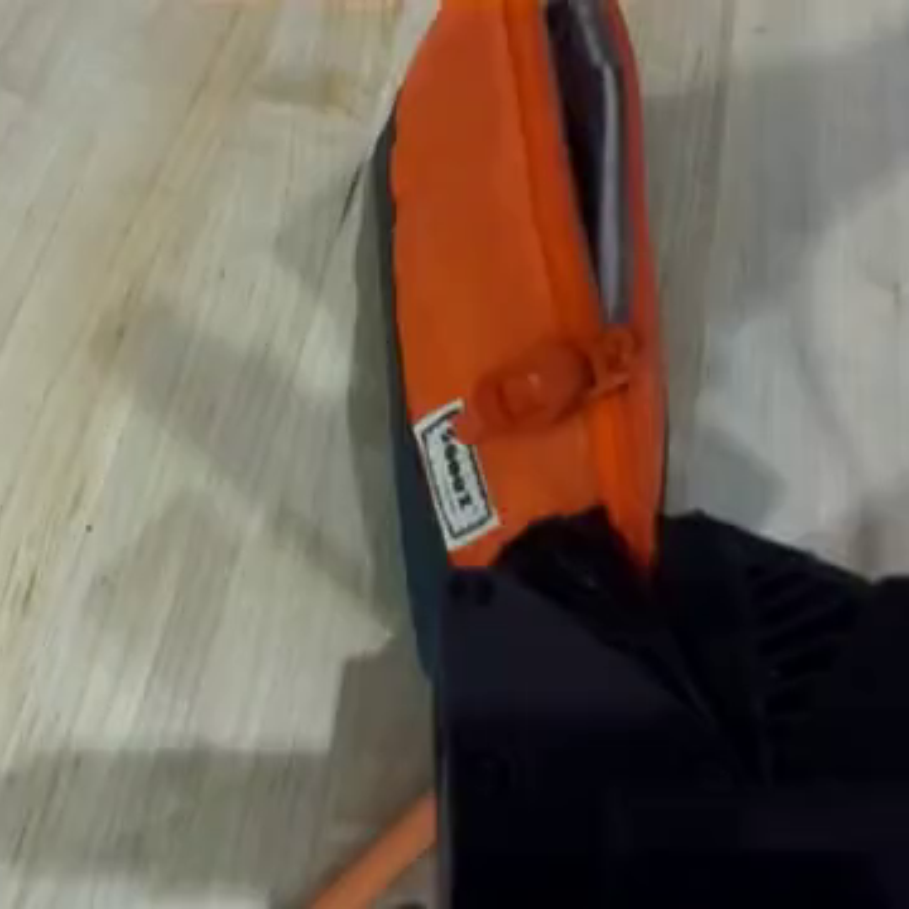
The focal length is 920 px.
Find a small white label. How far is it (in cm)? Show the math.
Position in the image: (463, 503)
Edge pixels: (436, 413), (474, 539)
Apparent size = √((474 - 436)² + (539 - 413)²) = 132 px
True size ≈ 3.1 cm
Depth = focal length × true size / apparent size = 920 × 3.1 / 132 = 21.6 cm
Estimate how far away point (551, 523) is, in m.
0.183
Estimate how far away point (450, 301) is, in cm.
22.0
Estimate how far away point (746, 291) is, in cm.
34.3
